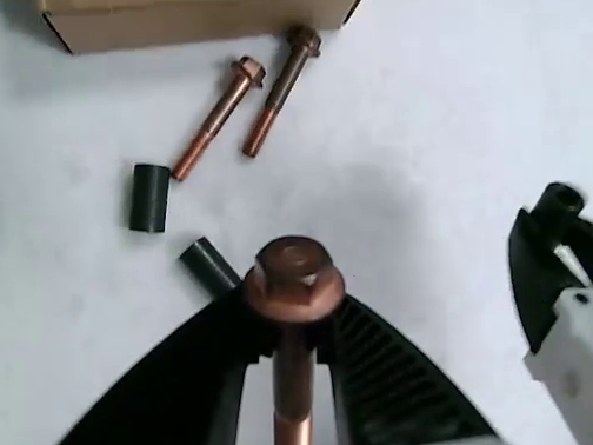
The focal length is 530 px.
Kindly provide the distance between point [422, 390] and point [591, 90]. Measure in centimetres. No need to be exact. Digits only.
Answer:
31
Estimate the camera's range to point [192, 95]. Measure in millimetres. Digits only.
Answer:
293
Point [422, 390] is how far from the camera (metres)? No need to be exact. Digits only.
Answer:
0.09
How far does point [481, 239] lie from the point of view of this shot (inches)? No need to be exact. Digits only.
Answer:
12
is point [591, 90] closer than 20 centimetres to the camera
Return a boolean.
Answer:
false
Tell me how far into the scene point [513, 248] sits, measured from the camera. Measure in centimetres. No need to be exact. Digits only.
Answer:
22
